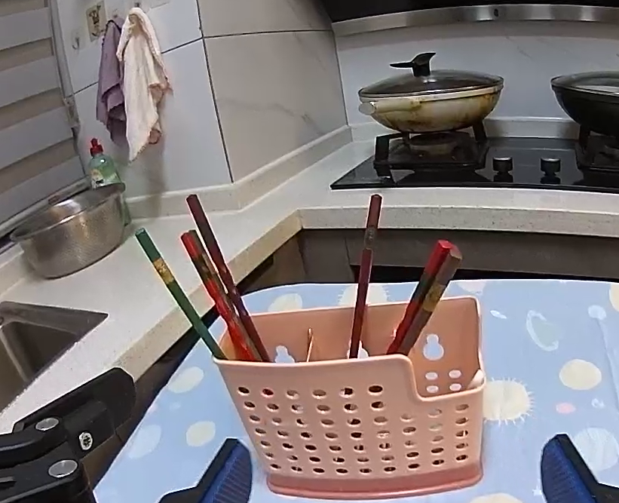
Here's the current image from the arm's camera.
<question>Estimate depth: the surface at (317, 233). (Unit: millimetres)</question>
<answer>About 882mm.</answer>
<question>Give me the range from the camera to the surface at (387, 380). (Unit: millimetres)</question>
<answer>About 287mm.</answer>
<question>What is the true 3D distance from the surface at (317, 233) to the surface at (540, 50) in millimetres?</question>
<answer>About 781mm.</answer>
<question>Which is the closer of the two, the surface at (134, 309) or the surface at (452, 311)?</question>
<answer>The surface at (452, 311).</answer>
